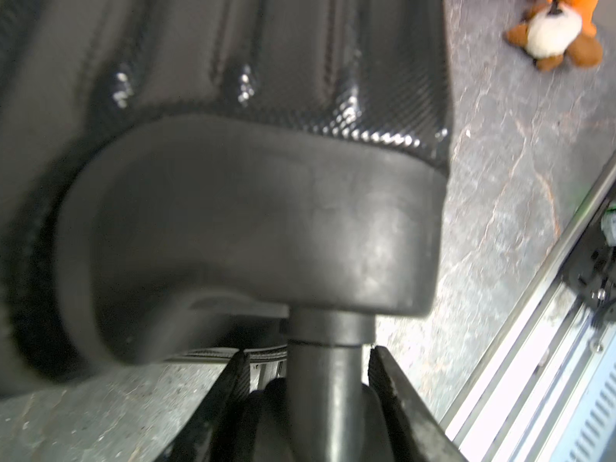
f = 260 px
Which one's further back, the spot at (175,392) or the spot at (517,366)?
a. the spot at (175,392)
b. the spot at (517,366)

b.

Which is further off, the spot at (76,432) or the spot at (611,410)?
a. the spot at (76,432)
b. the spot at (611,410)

b.

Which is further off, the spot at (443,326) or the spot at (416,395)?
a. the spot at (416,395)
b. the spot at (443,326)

b.

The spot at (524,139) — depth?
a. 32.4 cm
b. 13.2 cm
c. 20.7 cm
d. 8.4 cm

a.

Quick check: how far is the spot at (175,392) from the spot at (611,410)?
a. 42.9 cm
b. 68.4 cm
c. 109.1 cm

a.

